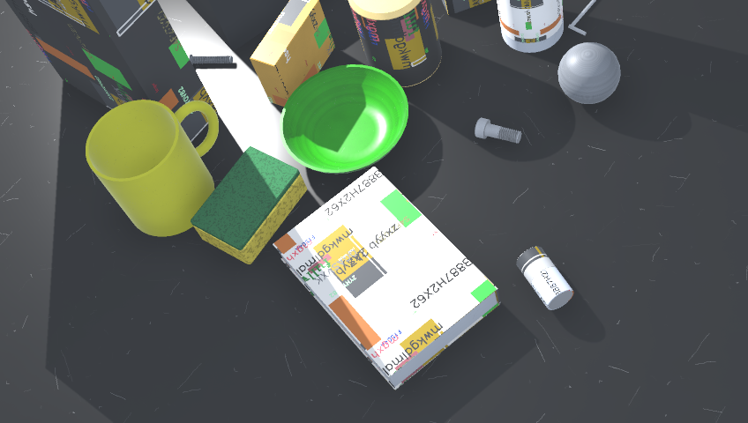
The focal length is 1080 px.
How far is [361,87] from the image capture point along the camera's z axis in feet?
3.466

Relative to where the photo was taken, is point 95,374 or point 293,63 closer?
point 95,374

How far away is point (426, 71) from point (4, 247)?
44.9 cm

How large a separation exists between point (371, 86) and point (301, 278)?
0.695ft

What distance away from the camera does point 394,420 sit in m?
0.888

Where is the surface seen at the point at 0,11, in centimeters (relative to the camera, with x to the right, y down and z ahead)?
(-42.8, -22.9, 123.2)

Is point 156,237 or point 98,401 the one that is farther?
point 156,237

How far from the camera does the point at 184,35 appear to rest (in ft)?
3.794

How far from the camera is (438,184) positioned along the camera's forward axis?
0.997 m

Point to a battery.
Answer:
[544,278]

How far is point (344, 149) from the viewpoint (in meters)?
1.034

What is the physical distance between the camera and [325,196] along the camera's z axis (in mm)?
1015

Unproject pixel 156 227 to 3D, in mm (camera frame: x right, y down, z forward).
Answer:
(-205, 15, 1013)

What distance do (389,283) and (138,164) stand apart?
29.7 cm

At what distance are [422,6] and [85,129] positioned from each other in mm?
383

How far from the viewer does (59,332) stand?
99.6 cm

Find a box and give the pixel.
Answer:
(293, 49)

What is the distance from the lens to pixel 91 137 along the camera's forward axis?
0.977m
